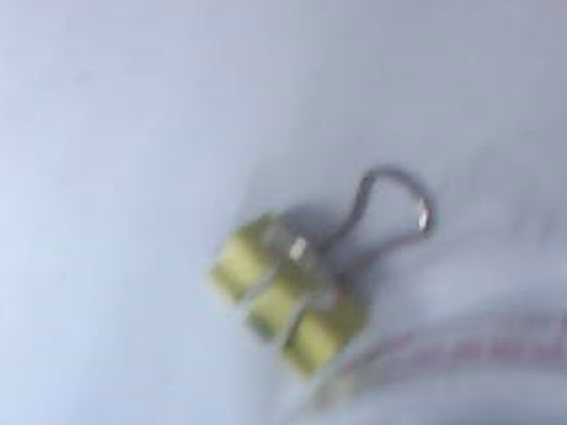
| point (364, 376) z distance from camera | 0.154 m. |
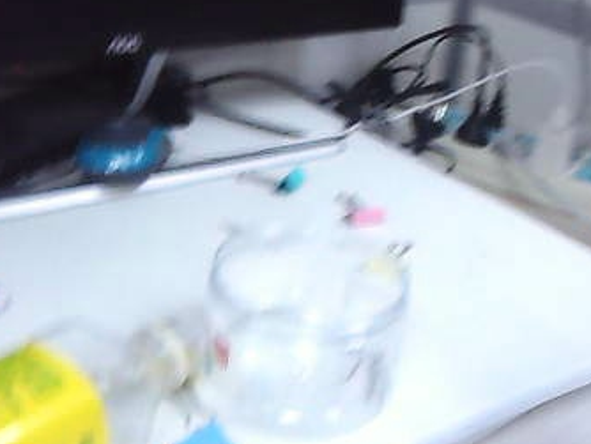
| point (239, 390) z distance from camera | 0.391 m. |
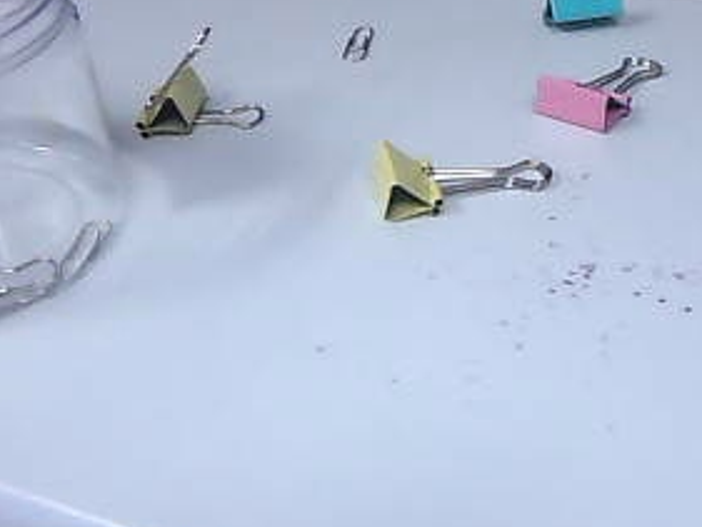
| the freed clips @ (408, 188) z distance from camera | 0.308 m. |
